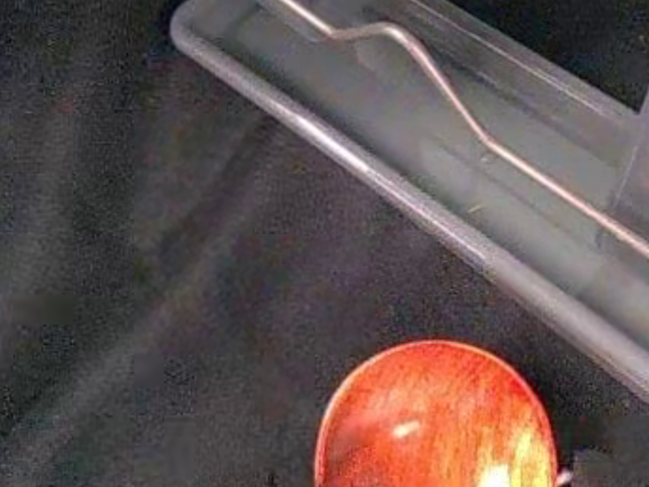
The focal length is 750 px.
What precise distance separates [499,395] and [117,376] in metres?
0.11

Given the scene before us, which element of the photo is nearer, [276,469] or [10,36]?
[276,469]

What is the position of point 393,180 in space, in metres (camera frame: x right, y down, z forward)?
(0.021, -0.019, 0.222)

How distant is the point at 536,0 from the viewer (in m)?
0.25

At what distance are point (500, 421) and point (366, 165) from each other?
3.37 inches

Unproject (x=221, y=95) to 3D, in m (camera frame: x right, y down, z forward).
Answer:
(-0.036, -0.052, 0.261)

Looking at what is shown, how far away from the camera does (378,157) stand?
9.05 inches

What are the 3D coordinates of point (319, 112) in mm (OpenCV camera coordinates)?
(-1, -43, 240)

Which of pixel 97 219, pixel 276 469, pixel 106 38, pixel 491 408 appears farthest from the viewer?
pixel 106 38

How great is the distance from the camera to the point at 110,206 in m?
0.25

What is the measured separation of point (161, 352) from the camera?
0.752ft

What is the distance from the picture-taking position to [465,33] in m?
0.24

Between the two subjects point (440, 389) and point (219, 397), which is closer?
point (440, 389)

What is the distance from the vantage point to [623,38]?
0.801 ft

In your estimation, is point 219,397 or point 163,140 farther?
point 163,140

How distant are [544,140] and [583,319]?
60mm

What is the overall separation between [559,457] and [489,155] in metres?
0.09

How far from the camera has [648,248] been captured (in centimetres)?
16.3

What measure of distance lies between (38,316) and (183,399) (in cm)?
5.5

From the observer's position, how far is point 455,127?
0.23m

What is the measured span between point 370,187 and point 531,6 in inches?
3.59

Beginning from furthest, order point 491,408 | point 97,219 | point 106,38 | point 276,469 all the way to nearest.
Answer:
point 106,38 → point 97,219 → point 276,469 → point 491,408

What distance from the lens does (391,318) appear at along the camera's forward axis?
0.721ft
